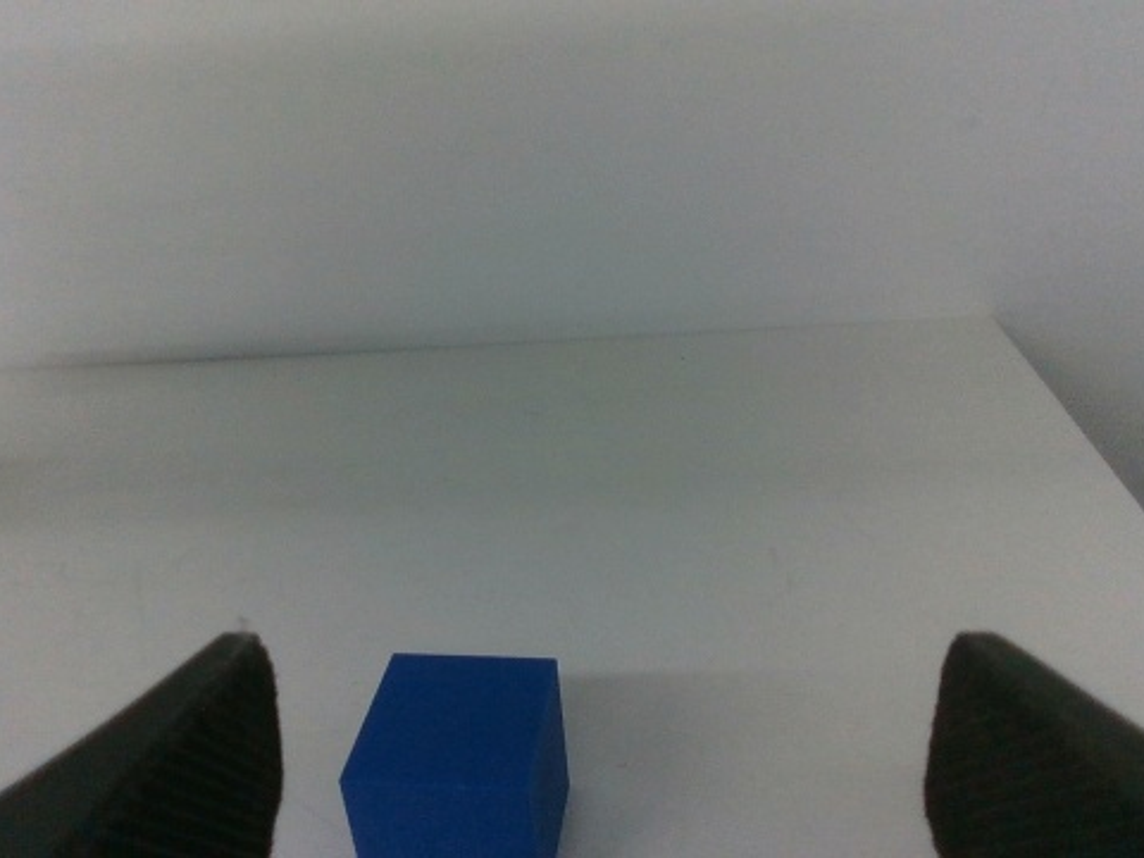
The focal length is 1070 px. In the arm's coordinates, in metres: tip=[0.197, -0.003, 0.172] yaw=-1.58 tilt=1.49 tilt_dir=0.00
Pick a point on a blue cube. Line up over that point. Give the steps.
Blue cube: pixel (458, 751)
Spot straight below the gripper: below the image
Offset right in the image ≈ -0.038 m
Offset up in the image ≈ 0.126 m
Image right, in the arm's axes = (cos(yaw), sin(yaw)) = (cos(-1.58), sin(-1.58)) = (-0.009, -1.000)
Image up, in the arm's axes = (-sin(yaw), cos(yaw)) = (1.000, -0.009)
Move = offset right * image right + offset up * image up = -0.038 * (-0.009, -1.000) + 0.126 * (1.000, -0.009) = (0.126, 0.037) m
Goal = tip + move = (0.197, -0.003) + (0.126, 0.037) = (0.323, 0.034) m
Length of the move = sqrt(0.126^2 + 0.037^2) = 0.131 m
Lined up before moving (within 0.02 m)? 0.131 >= 0.02, so no
